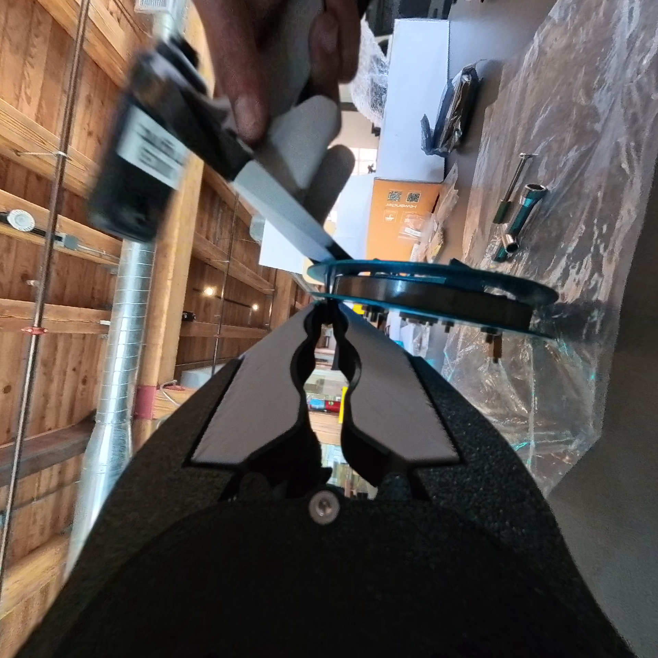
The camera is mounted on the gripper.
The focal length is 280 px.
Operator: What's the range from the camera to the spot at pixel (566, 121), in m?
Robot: 0.136 metres
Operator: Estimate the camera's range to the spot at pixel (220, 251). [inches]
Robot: 176.7 inches
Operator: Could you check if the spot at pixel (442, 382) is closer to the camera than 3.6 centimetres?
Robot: No
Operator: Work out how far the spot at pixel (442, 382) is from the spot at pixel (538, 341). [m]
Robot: 0.087 metres
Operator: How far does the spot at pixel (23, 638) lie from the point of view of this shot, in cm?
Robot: 246.3 centimetres
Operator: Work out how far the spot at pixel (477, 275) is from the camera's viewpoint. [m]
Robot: 0.091 metres
